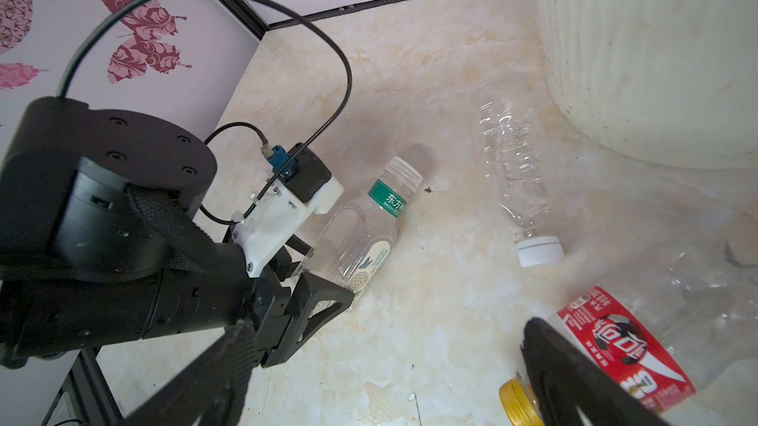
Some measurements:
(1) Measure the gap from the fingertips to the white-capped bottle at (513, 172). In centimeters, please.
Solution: 22.3
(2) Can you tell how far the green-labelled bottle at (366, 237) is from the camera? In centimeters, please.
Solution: 26.6
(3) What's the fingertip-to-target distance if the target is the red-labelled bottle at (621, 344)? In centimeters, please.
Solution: 14.5
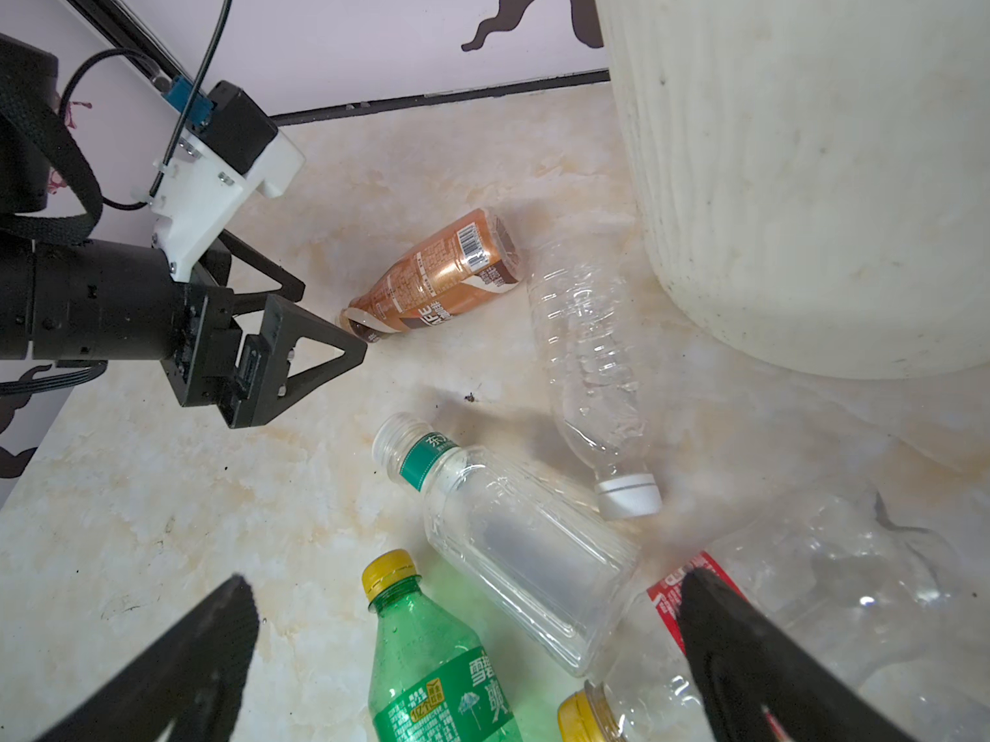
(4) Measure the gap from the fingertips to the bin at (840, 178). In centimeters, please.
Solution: 14.7
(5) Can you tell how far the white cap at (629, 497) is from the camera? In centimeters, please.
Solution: 22.1
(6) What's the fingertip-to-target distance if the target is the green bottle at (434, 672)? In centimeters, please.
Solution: 14.0
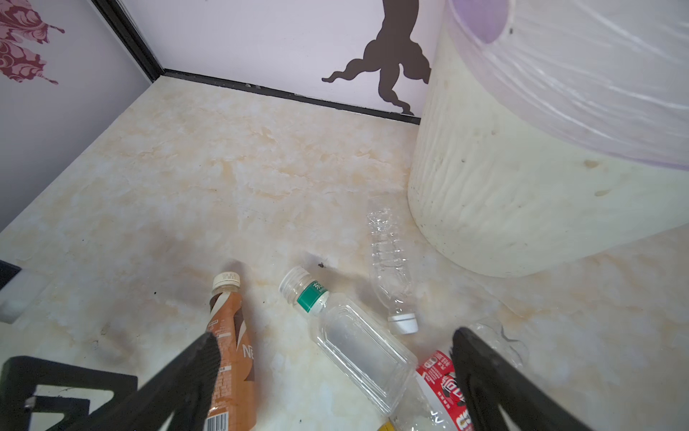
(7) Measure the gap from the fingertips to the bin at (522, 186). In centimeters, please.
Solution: 16.6
